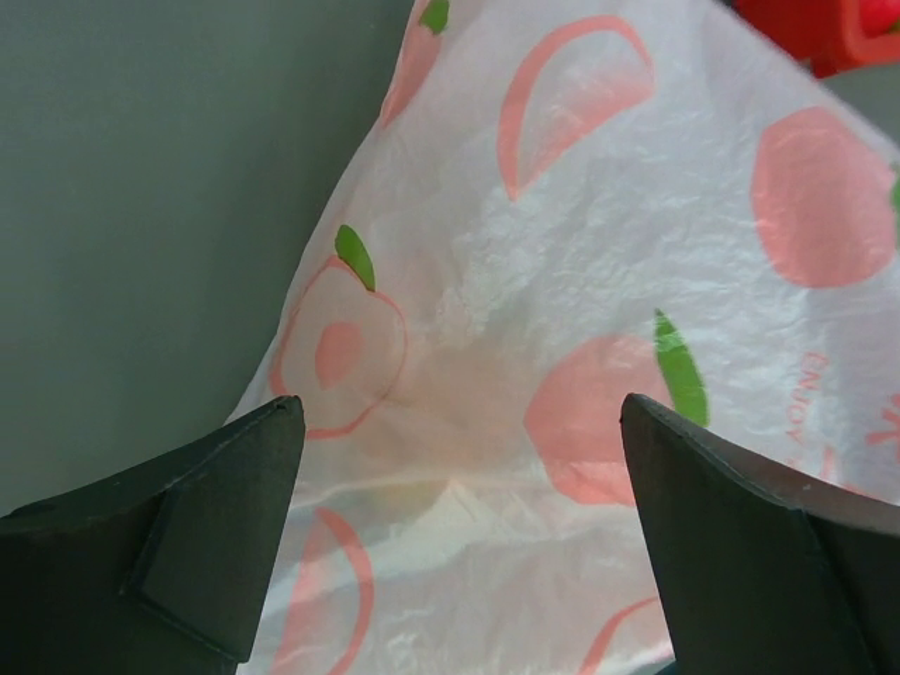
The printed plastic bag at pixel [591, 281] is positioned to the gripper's right.
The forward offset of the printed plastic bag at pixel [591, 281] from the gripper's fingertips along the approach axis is 0.054 meters.
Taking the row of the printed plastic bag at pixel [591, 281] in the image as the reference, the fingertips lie below it.
